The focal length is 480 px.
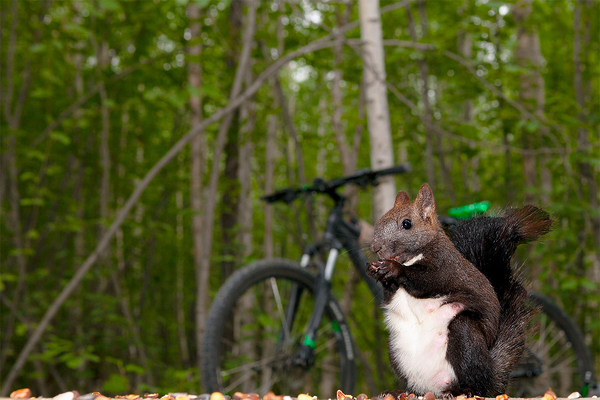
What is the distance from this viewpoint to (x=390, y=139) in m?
2.28

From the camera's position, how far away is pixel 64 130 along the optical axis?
15.8 feet

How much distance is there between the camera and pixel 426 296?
94cm

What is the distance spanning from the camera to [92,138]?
5.12 m

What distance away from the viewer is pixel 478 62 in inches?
157

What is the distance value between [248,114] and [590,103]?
332cm

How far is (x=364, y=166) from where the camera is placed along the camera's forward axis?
8047 millimetres

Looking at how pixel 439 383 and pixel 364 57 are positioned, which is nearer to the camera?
pixel 439 383

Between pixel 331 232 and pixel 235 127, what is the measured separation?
2.33m

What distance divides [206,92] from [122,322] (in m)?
2.55

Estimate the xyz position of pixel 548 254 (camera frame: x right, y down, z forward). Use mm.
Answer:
(1887, 416, 3678)

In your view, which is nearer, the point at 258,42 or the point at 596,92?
the point at 258,42

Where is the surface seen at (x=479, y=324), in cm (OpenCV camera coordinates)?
(34, 23, 91)

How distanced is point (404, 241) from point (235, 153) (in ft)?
12.9

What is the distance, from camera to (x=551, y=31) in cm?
633

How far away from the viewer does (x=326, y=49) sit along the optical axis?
406 centimetres

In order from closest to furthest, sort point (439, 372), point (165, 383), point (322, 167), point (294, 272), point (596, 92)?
1. point (439, 372)
2. point (294, 272)
3. point (165, 383)
4. point (596, 92)
5. point (322, 167)

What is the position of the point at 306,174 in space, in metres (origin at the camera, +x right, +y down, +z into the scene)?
(0.12, -0.50, 9.40)

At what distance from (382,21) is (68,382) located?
579 centimetres

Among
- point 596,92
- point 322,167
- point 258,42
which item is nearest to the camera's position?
point 258,42

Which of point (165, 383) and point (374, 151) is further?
point (165, 383)

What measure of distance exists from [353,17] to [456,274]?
19.0 ft

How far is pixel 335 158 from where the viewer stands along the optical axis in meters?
10.8
